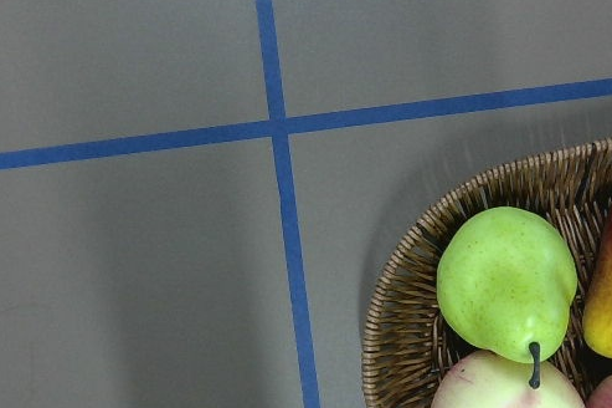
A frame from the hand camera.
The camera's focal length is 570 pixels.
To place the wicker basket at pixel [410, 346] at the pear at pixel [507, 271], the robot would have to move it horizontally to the right in the image.
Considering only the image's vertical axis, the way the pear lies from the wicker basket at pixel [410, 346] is up.
